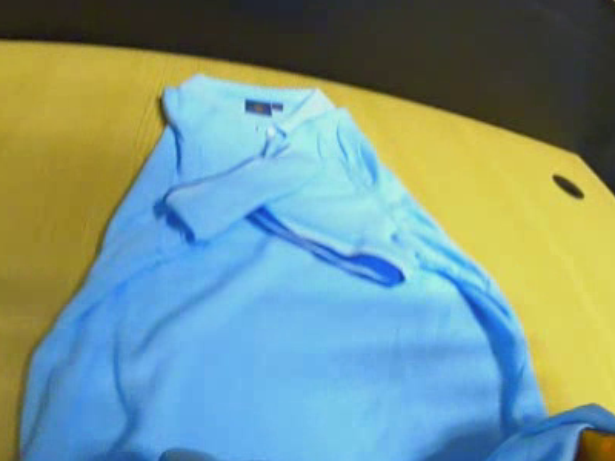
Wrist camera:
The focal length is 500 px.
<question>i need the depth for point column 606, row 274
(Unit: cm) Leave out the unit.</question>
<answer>45.8</answer>
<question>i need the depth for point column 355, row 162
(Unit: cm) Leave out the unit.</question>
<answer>43.7</answer>
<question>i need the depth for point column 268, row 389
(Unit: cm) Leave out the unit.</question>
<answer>23.8</answer>
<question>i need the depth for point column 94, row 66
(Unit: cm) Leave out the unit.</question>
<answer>47.9</answer>
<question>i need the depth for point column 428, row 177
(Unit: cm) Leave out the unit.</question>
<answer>48.2</answer>
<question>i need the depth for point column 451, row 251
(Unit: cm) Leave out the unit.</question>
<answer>35.6</answer>
